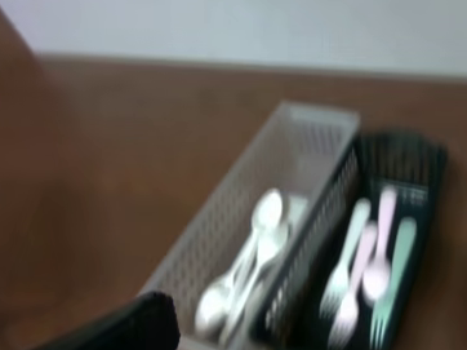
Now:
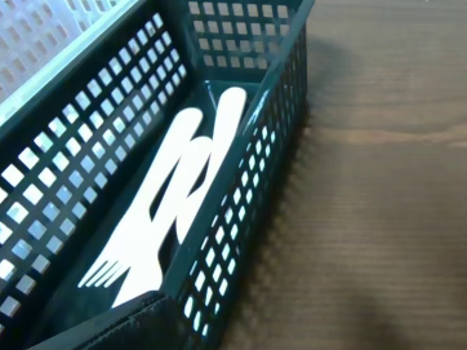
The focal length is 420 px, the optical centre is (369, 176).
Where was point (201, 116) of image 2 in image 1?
[370, 205]
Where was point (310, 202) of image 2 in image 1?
[434, 275]
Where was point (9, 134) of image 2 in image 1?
[301, 234]
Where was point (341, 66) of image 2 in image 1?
[456, 176]
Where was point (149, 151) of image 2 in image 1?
[342, 229]
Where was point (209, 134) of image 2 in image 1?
[375, 222]
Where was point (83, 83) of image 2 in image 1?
[324, 201]
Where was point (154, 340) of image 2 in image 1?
on the gripper
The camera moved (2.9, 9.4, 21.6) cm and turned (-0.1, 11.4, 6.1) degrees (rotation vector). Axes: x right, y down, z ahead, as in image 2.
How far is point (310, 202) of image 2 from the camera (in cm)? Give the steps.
Same point in image 1: (434, 275)
Lens distortion: small
Without the rotation = (434, 275) rotated by (0.1, -11.4, -6.1) degrees = (360, 270)
Disparity in y = 270 - 202 = 68 px
Pixels from centre = 270 - 176 = 94 px
Depth = (focal length * move down - pixels from centre * move ahead) / disparity = (420 * 9.4 - 94 * 21.6) / 68 = (3948 - 2030.4) / 68 = 1917.6 / 68 = 28.2 cm
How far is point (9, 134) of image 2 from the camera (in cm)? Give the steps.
Same point in image 1: (301, 234)
Lens distortion: small
Without the rotation = (301, 234) rotated by (0.1, -11.4, -6.1) degrees = (218, 248)
Disparity in x = 218 - 9 = 209 px
Pixels from centre = 218 - 369 = -151 px
Depth = (focal length * move right - pixels from centre * move ahead) / disparity = (420 * 2.9 - (-151) * 21.6) / 209 = (1218 - (-3261.6)) / 209 = 4479.6 / 209 = 21.4 cm
